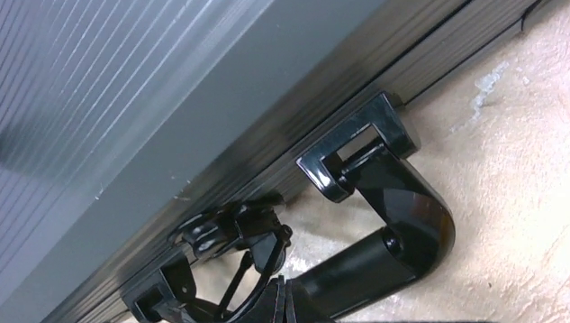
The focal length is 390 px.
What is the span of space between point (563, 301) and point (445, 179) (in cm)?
5.8

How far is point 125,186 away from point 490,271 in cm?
13.1

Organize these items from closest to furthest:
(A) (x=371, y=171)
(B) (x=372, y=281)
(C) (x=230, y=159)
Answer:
(C) (x=230, y=159)
(A) (x=371, y=171)
(B) (x=372, y=281)

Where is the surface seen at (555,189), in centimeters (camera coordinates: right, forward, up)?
(9.4, 13.3, -1.0)

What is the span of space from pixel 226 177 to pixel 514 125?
10.5 cm

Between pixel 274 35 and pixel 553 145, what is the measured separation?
11.0 centimetres

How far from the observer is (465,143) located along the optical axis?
14.9 centimetres

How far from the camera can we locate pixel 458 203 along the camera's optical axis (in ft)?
0.492

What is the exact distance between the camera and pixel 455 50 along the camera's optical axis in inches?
4.61

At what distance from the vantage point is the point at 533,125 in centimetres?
13.6

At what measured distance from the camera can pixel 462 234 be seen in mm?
149

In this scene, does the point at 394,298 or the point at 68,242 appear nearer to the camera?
the point at 68,242

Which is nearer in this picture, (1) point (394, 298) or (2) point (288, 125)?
(2) point (288, 125)

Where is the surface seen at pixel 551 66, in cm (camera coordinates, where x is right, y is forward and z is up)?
(9.1, 13.4, 3.3)

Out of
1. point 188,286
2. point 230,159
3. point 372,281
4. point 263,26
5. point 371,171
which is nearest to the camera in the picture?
point 263,26

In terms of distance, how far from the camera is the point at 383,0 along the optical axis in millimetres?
74

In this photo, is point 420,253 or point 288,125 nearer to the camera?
point 288,125

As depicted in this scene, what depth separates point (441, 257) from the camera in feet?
0.462

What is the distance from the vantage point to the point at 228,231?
0.139 metres

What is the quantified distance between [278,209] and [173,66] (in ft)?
0.298

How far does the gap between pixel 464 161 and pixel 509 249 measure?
0.118 feet

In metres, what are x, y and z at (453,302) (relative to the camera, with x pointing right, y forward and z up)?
(0.067, 0.151, -0.056)

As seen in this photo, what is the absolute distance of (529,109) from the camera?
13.7 centimetres
